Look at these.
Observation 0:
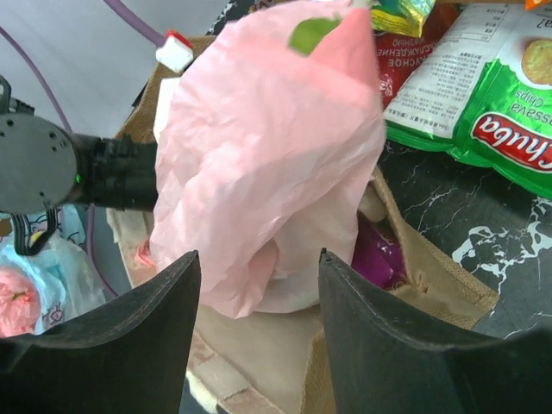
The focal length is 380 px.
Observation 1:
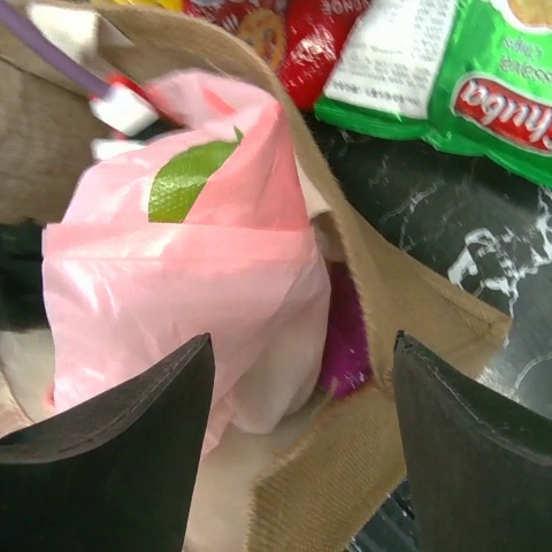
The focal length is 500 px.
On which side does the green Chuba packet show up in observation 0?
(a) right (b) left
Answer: (a)
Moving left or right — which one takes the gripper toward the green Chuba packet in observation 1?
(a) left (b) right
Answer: (b)
